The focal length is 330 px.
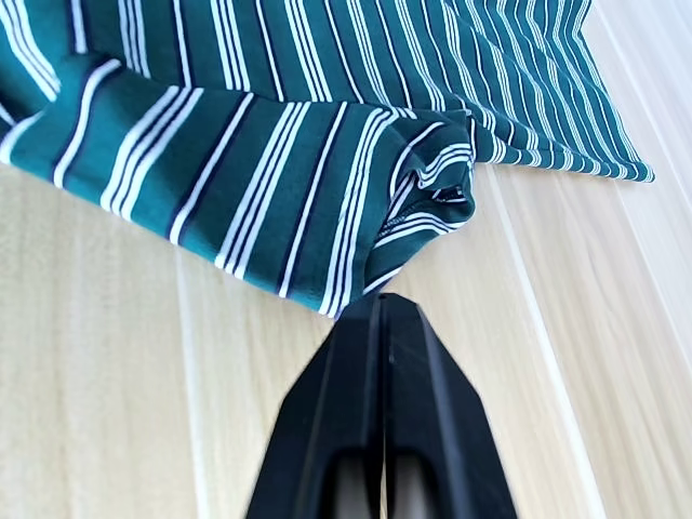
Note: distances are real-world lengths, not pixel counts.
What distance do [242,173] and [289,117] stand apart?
3.9 centimetres

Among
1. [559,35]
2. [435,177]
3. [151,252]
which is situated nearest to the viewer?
[151,252]

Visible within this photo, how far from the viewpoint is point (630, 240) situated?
267 millimetres

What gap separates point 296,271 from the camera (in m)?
0.132

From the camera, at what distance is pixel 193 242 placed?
11.9cm

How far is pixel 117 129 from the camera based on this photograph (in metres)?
0.106

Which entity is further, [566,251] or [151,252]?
[566,251]

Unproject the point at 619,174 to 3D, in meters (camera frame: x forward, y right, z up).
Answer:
(0.285, 0.232, 0.090)

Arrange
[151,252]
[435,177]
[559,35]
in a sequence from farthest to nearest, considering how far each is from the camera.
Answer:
[559,35], [435,177], [151,252]

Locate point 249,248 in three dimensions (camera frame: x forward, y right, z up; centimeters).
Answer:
(12.7, -4.0, 1.2)

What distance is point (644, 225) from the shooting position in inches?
11.13

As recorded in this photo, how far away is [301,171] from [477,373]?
0.431 feet

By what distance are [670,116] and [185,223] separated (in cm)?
55.8

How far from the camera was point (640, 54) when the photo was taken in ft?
1.354

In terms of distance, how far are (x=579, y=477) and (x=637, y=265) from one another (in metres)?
0.178

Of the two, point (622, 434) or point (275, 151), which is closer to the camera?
point (275, 151)

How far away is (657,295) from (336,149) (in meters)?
0.283

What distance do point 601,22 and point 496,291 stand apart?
42.7 cm

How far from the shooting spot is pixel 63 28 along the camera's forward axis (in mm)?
99

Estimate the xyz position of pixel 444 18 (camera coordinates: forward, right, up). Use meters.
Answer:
(0.241, 0.068, 0.191)

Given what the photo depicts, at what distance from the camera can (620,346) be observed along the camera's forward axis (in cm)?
22.2

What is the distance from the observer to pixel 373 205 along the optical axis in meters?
0.151

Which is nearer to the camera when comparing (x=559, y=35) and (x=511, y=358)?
(x=511, y=358)
